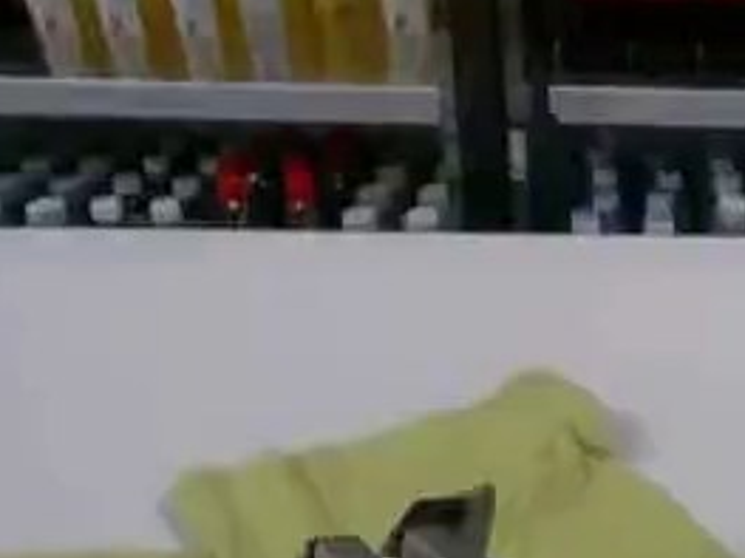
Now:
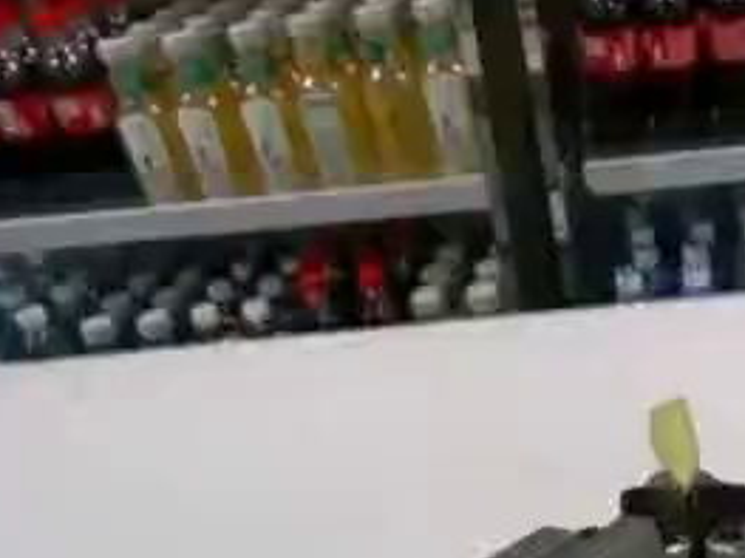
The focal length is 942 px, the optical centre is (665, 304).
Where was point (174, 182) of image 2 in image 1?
[79, 52]
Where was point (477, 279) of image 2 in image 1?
[419, 205]
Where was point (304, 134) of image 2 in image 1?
[237, 16]
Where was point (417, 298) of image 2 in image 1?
[350, 218]
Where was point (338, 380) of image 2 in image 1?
[231, 284]
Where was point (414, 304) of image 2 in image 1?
[347, 224]
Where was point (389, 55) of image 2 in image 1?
out of view
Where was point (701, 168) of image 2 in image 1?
[677, 107]
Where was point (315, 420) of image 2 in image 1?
[194, 328]
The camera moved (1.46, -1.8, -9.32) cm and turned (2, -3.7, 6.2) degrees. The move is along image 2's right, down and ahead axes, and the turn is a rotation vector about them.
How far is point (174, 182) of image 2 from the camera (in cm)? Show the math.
In image 1: (79, 52)
Lens distortion: too large to triangulate
Depth by eye ~ 111.8 cm
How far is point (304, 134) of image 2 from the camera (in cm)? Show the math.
In image 1: (237, 16)
Lens distortion: small
Corrected for the turn = (237, 16) rotated by (-2, 3.7, -6.2) degrees = (286, 102)
Shift in y = 102 - 134 = -32 px
Pixels from centre = 102 - 304 = -202 px
Depth = (focal length * move down - pixels from centre * move ahead) / shift = (942 * (-1.8) - (-202) * (-9.32)) / (-32) = (-1695.6 - 1882.64) / (-32) = -3578.24 / (-32) = 111.8 cm
